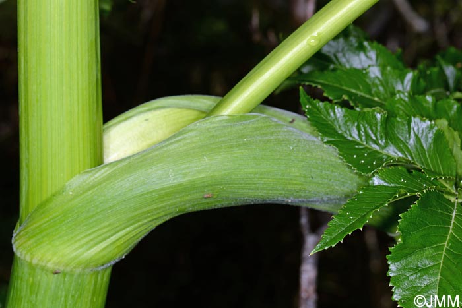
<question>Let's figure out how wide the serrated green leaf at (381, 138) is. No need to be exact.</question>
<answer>Approximately 2 centimetres</answer>
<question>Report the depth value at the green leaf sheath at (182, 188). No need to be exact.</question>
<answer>Approximately 22 centimetres</answer>
